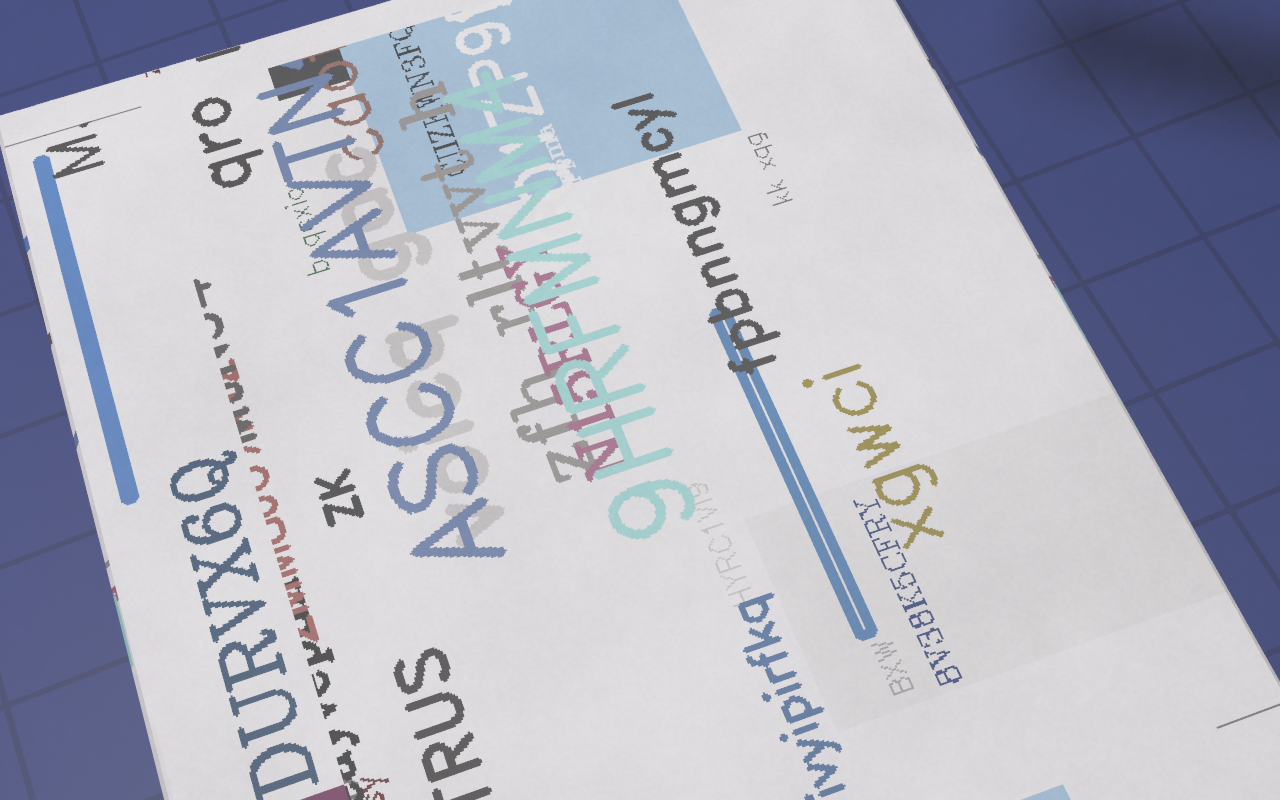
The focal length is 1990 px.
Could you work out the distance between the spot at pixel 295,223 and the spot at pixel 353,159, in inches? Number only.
0.6

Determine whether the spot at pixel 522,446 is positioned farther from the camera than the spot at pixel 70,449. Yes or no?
No.

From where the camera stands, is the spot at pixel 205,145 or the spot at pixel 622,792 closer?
spot at pixel 622,792

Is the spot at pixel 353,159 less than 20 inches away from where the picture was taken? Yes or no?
Yes.

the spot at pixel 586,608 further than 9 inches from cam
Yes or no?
Yes.

